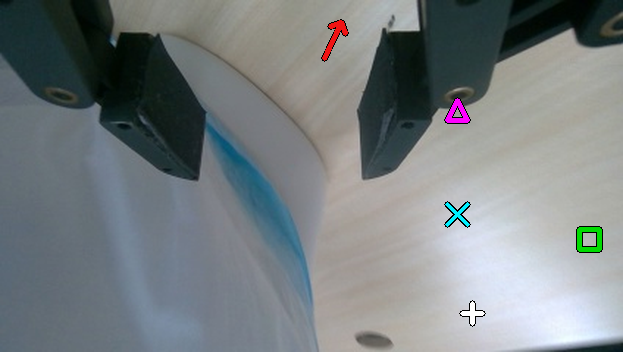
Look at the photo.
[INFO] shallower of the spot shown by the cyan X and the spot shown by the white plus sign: the spot shown by the cyan X
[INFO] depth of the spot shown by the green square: 9.3 inches
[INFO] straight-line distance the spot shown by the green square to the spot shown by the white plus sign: 5.5 inches
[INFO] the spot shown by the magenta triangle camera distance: 7.6 inches
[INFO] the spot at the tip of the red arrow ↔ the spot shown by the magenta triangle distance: 3.4 inches
